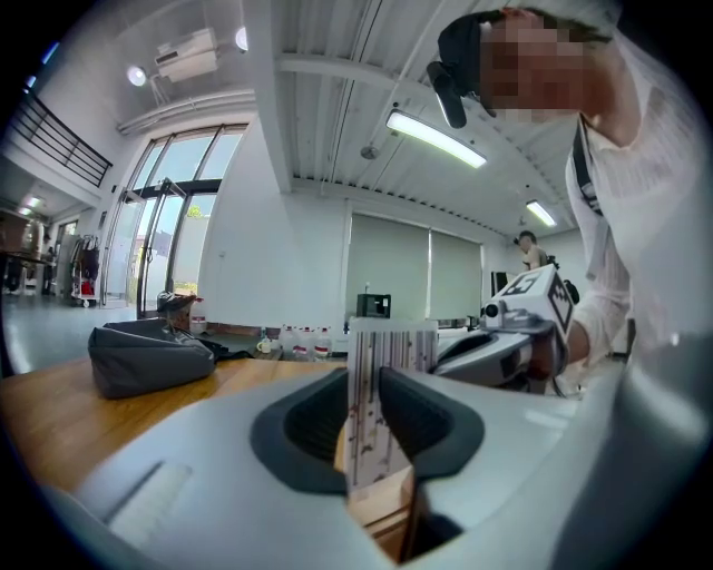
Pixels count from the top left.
**Question:** Let me know whether the surface at [456, 331] is farther from the camera than 24 ft.
**Answer:** no

**Question:** How far away from the viewer does the surface at [262, 202] sit? In feet, please.
**Answer:** 8 ft

**Question:** How far away from the viewer does the surface at [431, 169] sit? In feet, please.
**Answer:** 7 ft

**Question:** Depth estimate for the surface at [311, 288], please. In feet, please.
**Answer:** 9 ft

**Question:** Range to the surface at [253, 231]? In feet, please.
**Answer:** 8 ft

**Question:** what is distance of the surface at [242, 249] to the camera
In feet, please.
**Answer:** 8 ft

